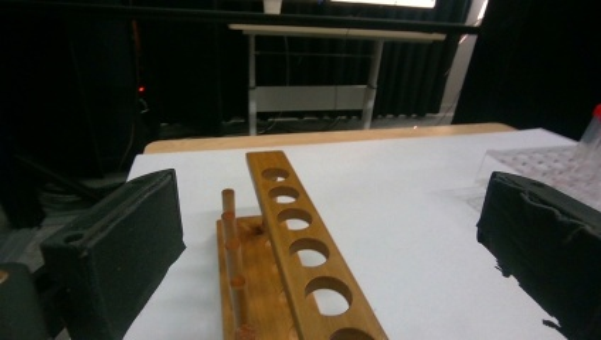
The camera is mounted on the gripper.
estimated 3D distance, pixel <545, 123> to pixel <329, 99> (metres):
1.09
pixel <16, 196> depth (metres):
1.11
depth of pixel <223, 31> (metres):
2.01
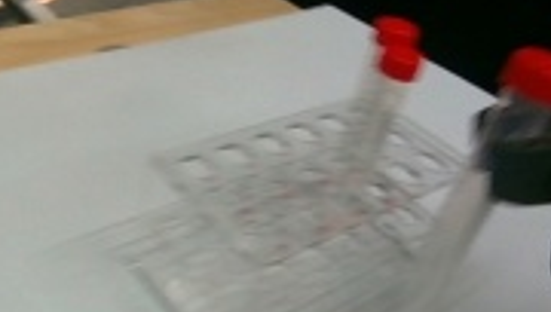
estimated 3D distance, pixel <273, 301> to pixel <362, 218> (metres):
0.07
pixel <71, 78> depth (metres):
0.48
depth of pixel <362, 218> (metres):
0.31
